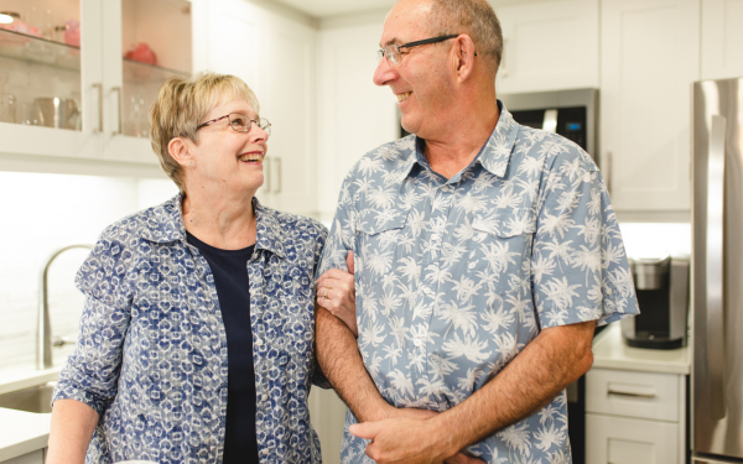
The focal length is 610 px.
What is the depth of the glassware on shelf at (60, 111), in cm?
171.2
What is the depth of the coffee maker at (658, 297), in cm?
240.2
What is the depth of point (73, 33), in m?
1.74
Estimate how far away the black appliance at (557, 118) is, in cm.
240.6
